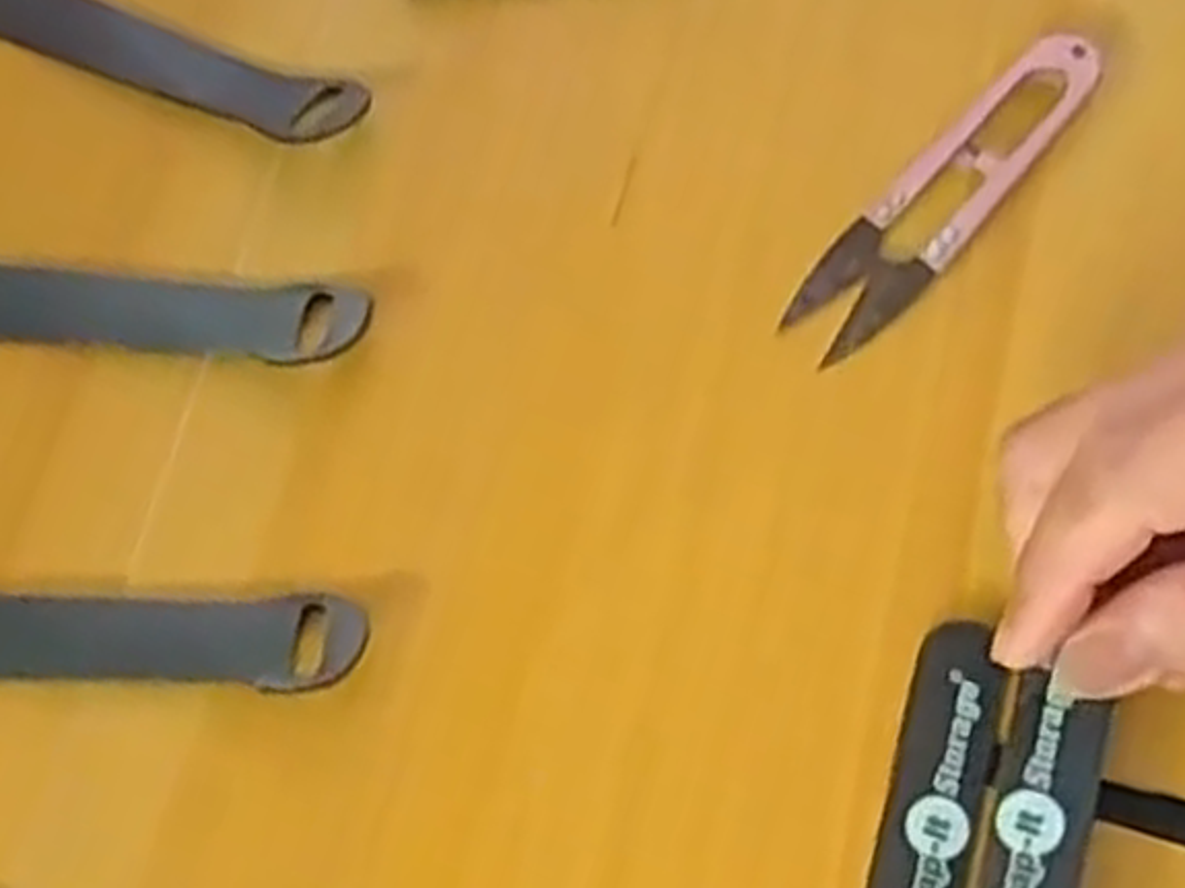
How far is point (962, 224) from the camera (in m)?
0.347
